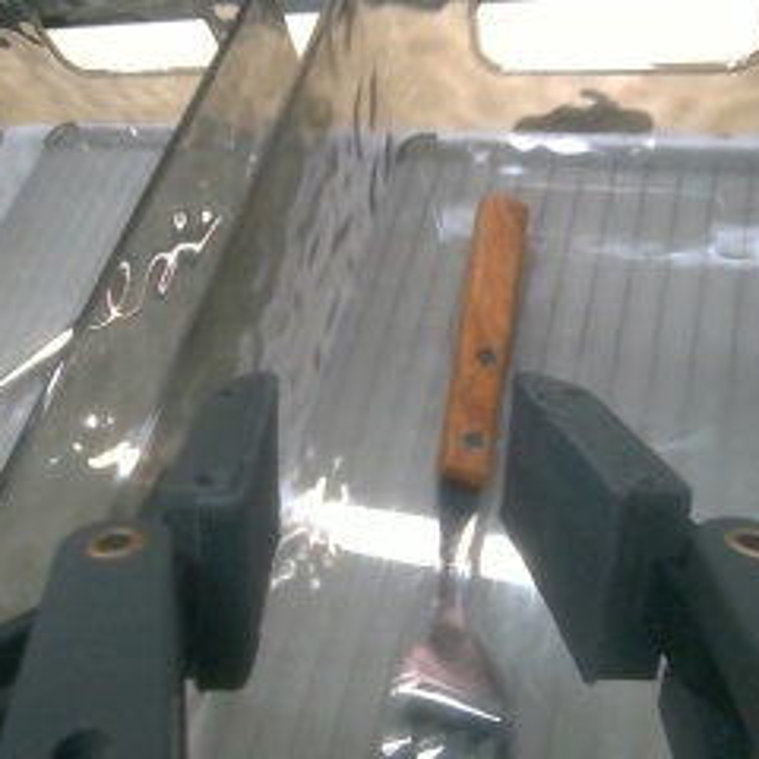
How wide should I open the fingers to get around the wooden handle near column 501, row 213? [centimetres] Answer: 1.5 centimetres.
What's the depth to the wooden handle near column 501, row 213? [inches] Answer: 9.1 inches.
